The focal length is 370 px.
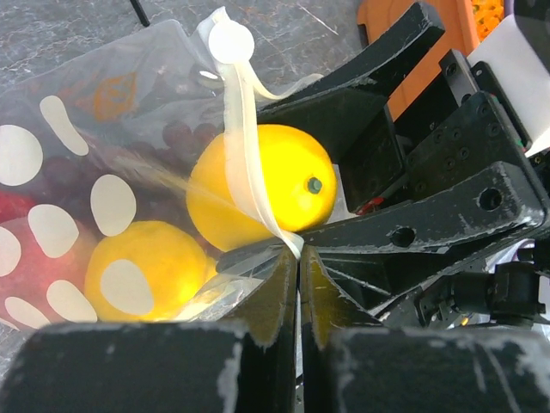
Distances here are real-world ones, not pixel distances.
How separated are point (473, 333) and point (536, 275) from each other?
0.53 metres

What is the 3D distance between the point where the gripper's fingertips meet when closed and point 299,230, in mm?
11

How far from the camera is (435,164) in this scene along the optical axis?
0.16 metres

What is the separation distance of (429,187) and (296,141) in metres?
0.06

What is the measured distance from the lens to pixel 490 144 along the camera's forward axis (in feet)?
0.44

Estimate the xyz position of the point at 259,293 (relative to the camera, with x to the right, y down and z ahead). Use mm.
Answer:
(-4, 22, 96)

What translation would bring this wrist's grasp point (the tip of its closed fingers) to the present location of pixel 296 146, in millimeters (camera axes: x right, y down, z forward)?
(-1, -44, 3)

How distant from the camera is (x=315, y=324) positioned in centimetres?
7.5

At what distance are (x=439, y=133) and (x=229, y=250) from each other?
0.11 metres

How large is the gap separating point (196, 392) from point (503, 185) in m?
0.12

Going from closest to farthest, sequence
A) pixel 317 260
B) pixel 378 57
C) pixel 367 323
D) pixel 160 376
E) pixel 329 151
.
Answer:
pixel 160 376 < pixel 367 323 < pixel 317 260 < pixel 378 57 < pixel 329 151

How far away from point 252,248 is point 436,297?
0.47 meters

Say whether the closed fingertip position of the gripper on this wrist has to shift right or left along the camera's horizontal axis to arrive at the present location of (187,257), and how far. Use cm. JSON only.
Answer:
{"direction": "left", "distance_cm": 5.1}

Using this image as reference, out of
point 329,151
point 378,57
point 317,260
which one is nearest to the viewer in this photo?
point 317,260

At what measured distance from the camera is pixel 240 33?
0.14 metres

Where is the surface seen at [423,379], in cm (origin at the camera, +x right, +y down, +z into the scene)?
(1.2, 1.4, 2.9)

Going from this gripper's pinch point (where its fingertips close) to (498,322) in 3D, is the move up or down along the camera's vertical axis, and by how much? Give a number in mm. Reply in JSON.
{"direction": "down", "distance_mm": 141}

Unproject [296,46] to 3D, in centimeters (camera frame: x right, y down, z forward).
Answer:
(2.7, -19.5, 45.4)

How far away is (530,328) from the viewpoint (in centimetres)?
46.1

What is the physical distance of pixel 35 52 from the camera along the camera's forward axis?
12.29 inches

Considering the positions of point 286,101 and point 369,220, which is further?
point 286,101

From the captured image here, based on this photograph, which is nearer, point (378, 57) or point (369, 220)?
point (369, 220)

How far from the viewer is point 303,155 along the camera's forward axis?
15.1 centimetres

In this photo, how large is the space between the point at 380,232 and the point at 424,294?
448mm

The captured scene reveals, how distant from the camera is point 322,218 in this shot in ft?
0.51

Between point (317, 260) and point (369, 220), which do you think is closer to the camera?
point (317, 260)

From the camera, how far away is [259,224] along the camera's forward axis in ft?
0.49
